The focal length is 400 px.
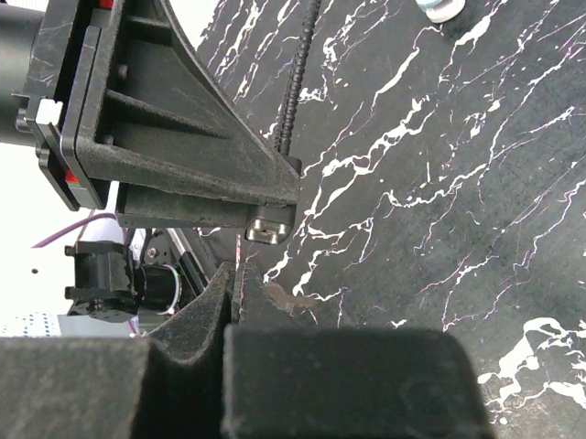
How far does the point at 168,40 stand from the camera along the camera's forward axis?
15.3 centimetres

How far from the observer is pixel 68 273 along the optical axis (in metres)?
0.391

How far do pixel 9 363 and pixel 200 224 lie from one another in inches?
6.27

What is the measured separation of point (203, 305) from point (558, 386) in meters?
0.261

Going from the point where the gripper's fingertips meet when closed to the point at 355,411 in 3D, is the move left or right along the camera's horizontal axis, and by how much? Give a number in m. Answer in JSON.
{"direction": "right", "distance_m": 0.026}

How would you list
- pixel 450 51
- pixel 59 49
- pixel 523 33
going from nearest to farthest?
pixel 59 49
pixel 523 33
pixel 450 51

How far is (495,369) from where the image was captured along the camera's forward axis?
0.920 ft

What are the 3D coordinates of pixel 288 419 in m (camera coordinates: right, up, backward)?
(0.000, -0.015, -0.029)

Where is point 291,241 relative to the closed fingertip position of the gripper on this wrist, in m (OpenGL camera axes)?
(0.019, -0.004, -0.265)

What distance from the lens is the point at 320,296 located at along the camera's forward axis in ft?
1.243

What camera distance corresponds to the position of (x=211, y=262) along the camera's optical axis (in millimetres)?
489

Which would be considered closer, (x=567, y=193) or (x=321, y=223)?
(x=567, y=193)

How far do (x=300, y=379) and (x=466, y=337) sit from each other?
0.301 m

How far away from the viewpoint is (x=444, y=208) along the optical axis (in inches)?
12.70

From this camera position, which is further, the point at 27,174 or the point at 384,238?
the point at 27,174

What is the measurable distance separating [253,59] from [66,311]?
0.371 m

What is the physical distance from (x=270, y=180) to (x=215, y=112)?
3.5cm

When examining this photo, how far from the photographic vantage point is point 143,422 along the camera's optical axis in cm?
3.3

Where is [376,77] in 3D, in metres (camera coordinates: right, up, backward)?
(0.078, 0.134, -0.383)

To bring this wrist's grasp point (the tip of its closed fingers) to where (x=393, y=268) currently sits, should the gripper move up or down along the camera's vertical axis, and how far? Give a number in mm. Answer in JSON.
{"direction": "down", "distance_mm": 22}

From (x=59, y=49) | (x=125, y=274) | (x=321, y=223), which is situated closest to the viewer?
(x=59, y=49)

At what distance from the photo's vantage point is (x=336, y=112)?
406mm

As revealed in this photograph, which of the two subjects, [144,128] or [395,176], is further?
[395,176]

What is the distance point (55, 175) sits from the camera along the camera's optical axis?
0.450 ft

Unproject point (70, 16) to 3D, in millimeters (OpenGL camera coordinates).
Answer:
(-79, 72, -134)

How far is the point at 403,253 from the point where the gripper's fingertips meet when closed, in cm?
22.0

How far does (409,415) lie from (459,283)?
0.300m
